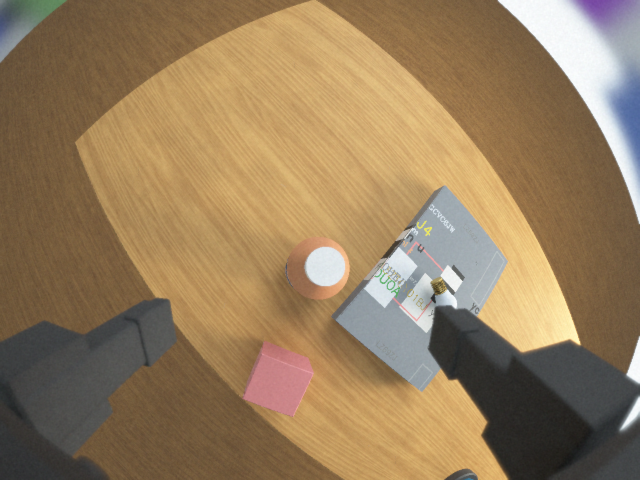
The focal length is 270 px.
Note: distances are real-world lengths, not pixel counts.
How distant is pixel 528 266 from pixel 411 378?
30.3cm

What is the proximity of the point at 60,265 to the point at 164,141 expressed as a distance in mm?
1498

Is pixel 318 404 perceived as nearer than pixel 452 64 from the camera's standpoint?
Yes

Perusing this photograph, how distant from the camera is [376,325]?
29.6 centimetres

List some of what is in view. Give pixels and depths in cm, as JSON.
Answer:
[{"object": "bulb", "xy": [442, 293], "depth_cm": 29.2}, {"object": "book", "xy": [407, 289], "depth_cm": 30.7}, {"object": "bottle", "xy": [317, 268], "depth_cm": 20.1}, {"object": "block", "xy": [278, 379], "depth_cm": 24.5}]

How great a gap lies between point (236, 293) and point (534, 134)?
2612 millimetres

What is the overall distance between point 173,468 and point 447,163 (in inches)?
73.34

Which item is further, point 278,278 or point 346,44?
point 346,44

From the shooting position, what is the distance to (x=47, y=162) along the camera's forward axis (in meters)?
1.071

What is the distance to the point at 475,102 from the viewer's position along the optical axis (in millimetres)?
1598

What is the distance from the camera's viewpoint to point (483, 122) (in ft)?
5.175

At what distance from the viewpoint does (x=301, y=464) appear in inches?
43.05

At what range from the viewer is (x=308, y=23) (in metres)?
0.381

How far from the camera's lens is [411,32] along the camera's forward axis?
5.316ft

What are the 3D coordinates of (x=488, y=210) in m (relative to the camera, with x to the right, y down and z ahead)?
(0.276, -0.048, 0.378)

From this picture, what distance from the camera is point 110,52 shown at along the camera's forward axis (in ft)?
4.041

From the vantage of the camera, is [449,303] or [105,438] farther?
[105,438]

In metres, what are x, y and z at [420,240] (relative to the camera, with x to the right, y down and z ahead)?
(0.126, 0.001, 0.319)
